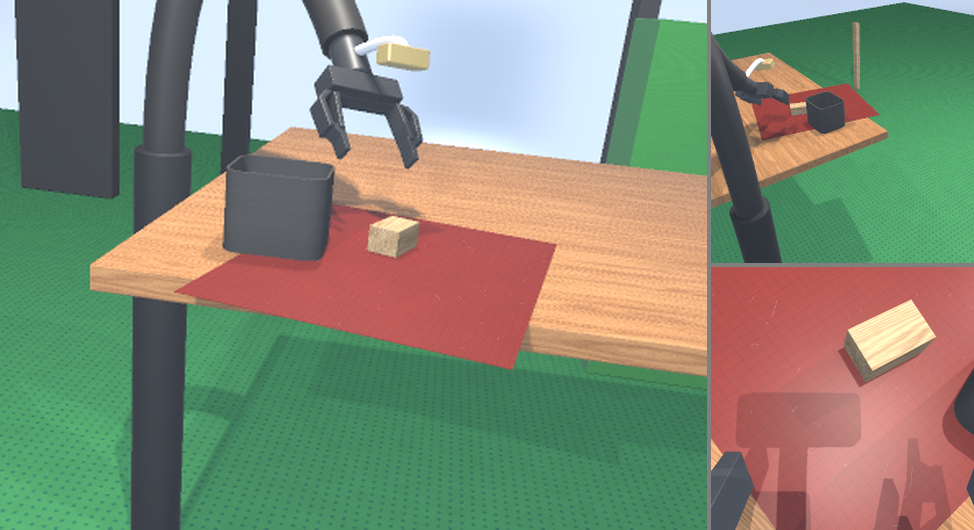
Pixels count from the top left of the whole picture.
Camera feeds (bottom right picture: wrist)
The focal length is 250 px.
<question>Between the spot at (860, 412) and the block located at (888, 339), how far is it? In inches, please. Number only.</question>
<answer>2.4</answer>
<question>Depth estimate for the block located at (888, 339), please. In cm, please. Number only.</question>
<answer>18.4</answer>
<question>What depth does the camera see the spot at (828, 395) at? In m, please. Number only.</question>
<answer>0.202</answer>
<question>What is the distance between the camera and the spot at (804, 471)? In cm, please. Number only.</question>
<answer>18.7</answer>
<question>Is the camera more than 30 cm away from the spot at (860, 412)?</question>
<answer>no</answer>
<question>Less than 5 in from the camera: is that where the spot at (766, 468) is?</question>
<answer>no</answer>
